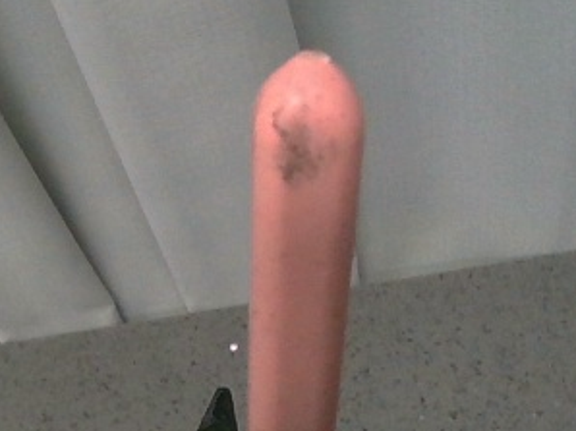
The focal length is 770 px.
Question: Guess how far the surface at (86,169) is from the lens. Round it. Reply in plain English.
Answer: 38 cm or so.

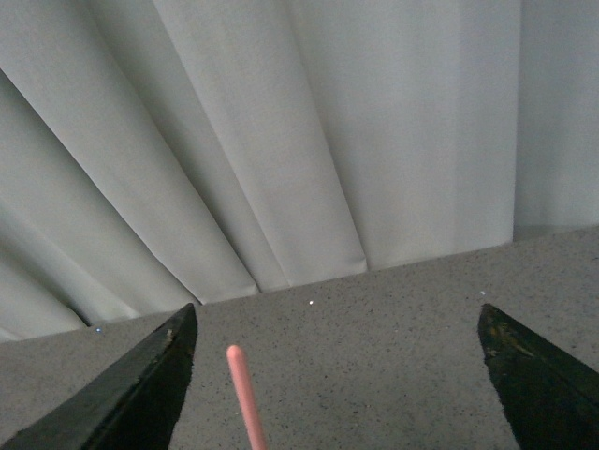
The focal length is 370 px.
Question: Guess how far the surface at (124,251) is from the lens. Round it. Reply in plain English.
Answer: 42 cm or so.

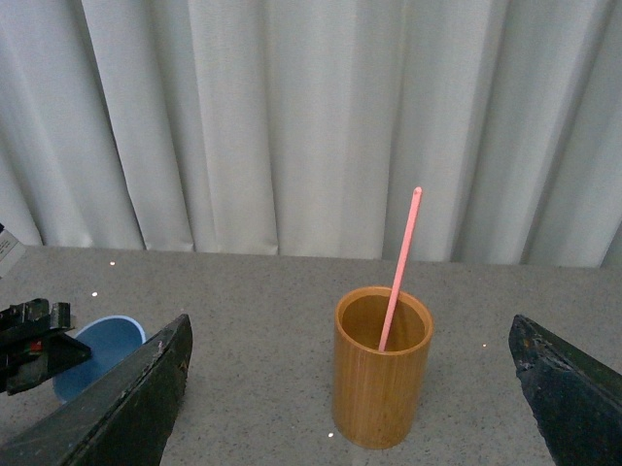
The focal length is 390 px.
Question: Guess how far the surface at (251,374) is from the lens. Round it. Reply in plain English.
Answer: 43 cm or so.

